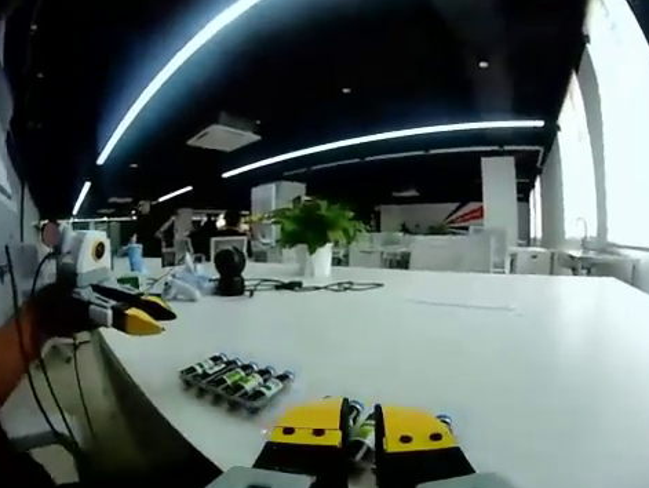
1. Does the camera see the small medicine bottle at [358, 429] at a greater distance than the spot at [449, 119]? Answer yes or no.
no
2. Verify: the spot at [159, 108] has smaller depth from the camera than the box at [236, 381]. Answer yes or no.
no
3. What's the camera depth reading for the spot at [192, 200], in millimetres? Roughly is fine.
about 6207mm
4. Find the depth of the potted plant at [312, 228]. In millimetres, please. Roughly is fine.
about 1103mm
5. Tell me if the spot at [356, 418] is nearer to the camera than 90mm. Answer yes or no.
no
